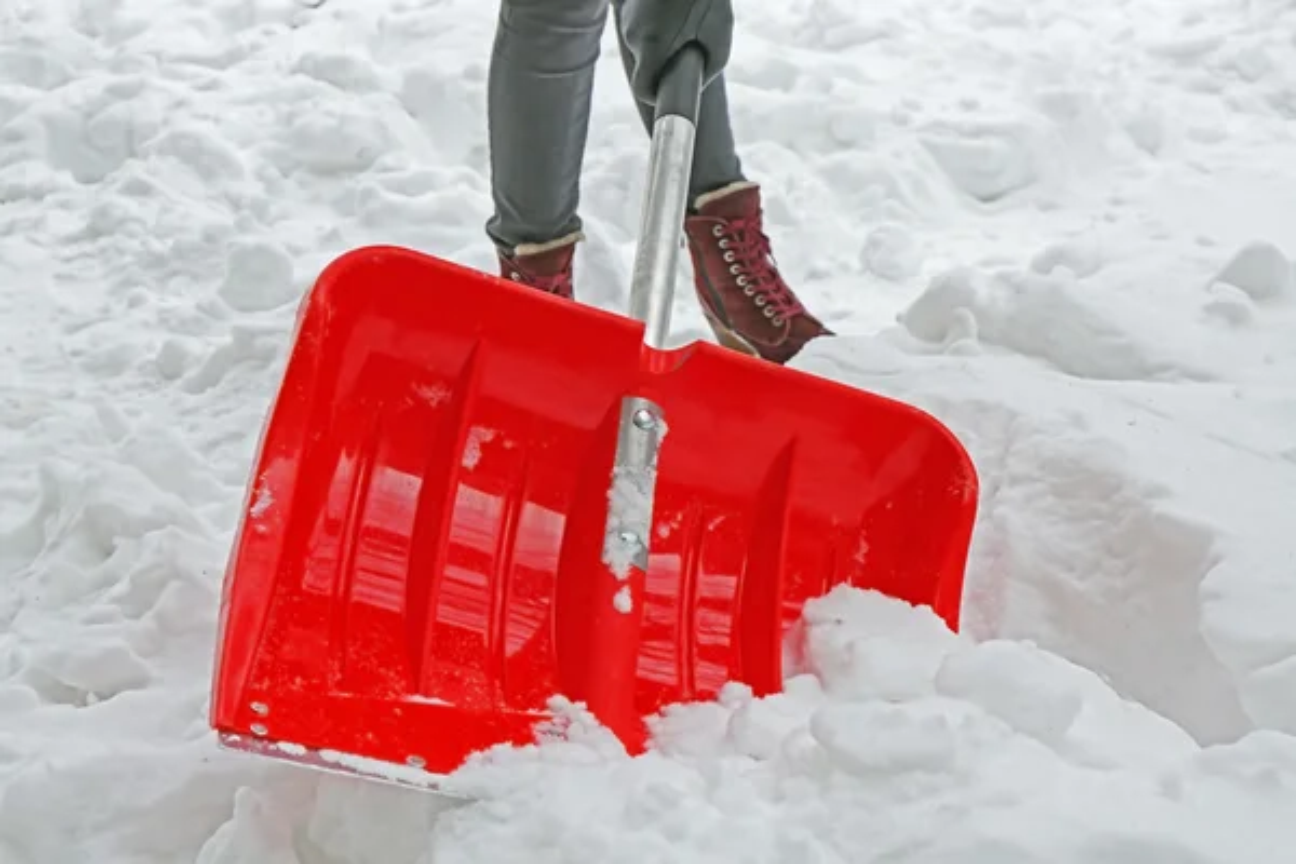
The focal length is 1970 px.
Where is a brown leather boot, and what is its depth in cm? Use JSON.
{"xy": [744, 277], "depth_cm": 175.2}
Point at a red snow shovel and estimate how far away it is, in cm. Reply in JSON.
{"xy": [549, 510], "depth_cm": 137.5}
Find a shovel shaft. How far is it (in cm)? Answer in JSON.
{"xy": [666, 195], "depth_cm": 143.1}
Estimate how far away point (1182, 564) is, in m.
1.420
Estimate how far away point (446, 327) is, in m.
1.370
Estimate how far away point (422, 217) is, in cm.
202.4
